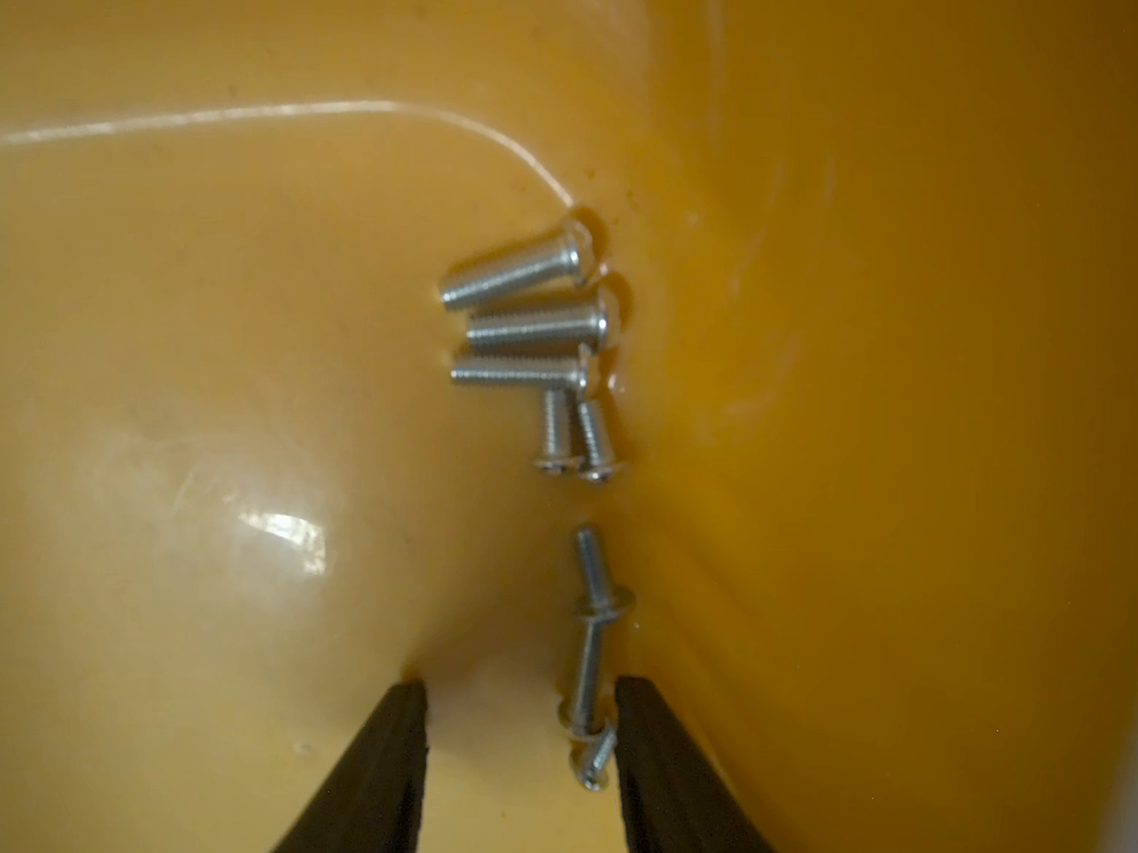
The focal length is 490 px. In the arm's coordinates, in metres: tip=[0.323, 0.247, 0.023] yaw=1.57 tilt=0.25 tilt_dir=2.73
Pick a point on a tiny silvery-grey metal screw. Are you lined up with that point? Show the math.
Tiny silvery-grey metal screw: at (557, 257)
Going straight down, the gripper lands at: (516, 688)
Error right in the picture ~ 0.004 m
Error up in the picture ~ 0.078 m
Picture right, in the arm's axes = (cos(yaw), sin(yaw)) = (cos(1.57), sin(1.57)) = (0.001, 1.000)
Picture up, in the arm's axes = (-sin(yaw), cos(yaw)) = (-1.000, 0.001)
Move = error right * picture right + error up * picture up = 0.004 * (0.001, 1.000) + 0.078 * (-1.000, 0.001) = (-0.078, 0.004) m
Goal = tip + move = (0.323, 0.247) + (-0.078, 0.004) = (0.245, 0.251) m
Distance to move = sqrt((-0.078)**2 + 0.004**2) = 0.078 m
Lined up (within 0.02 m)? 0.078 >= 0.02, so no
